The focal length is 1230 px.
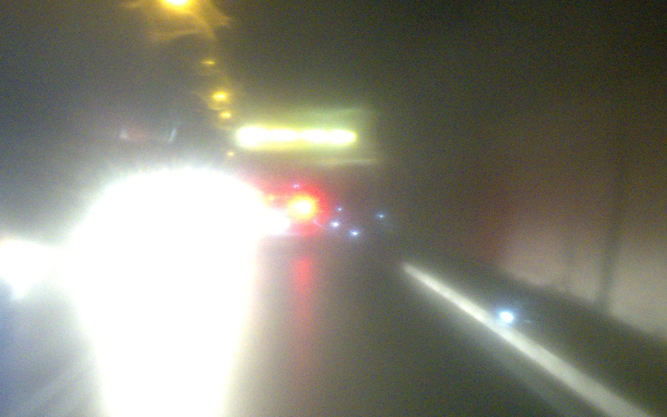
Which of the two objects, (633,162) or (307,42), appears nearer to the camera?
(633,162)

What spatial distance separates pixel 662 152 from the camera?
12126mm

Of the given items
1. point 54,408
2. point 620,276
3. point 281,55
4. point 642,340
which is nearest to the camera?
point 54,408

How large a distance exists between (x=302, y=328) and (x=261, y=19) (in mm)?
19196

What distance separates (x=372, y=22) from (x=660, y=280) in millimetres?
65464

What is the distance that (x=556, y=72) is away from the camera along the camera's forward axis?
17200mm

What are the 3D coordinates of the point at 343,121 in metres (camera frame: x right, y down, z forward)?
(0.61, -5.39, 77.00)

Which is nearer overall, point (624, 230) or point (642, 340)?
point (642, 340)

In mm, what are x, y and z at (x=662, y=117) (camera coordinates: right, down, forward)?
(3218, -878, 12035)

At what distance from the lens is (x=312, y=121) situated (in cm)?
7693

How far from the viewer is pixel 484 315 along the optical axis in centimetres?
1391

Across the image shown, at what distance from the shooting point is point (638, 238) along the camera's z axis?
13.4m

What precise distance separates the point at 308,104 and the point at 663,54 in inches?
2568

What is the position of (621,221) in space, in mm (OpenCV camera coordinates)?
(3289, 146, 14064)

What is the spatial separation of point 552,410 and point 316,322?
226 ft

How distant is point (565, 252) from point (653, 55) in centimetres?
464

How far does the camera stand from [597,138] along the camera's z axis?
47.7 ft

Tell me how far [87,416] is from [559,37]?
965 centimetres

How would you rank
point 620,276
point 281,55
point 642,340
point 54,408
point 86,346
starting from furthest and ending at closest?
1. point 281,55
2. point 620,276
3. point 642,340
4. point 86,346
5. point 54,408

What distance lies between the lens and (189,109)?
3003 inches

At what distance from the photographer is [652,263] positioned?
40.6 ft

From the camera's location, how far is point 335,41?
3009 inches

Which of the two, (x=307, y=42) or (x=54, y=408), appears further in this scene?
(x=307, y=42)
